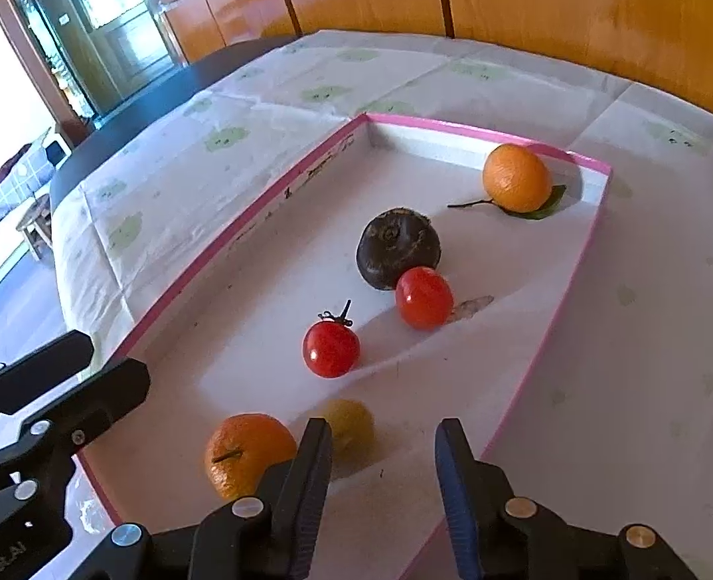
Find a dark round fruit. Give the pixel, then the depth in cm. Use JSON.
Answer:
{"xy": [399, 248], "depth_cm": 19.7}

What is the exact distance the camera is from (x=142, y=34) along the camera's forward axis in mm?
3121

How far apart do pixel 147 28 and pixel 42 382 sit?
4.507 m

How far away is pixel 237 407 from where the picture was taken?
19.3cm

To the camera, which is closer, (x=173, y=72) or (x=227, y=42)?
(x=227, y=42)

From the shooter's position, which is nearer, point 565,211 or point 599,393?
point 599,393

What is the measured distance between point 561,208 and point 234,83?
1.737ft

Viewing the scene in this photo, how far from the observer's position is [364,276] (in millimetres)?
209

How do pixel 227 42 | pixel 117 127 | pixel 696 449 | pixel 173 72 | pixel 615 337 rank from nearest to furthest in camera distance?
pixel 696 449 → pixel 615 337 → pixel 117 127 → pixel 227 42 → pixel 173 72

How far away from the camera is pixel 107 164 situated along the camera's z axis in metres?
0.516

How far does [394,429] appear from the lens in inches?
6.54

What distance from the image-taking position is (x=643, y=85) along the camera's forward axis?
0.307m

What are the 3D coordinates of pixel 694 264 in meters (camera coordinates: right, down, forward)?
(0.194, -0.020, 0.177)

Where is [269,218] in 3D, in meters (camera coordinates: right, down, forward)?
(-0.057, -0.047, 0.261)

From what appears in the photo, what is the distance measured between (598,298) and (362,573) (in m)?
0.169

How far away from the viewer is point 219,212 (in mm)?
316

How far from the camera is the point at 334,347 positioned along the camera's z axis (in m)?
0.175

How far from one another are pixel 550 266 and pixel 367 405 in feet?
0.388

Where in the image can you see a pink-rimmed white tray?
(571, 256)
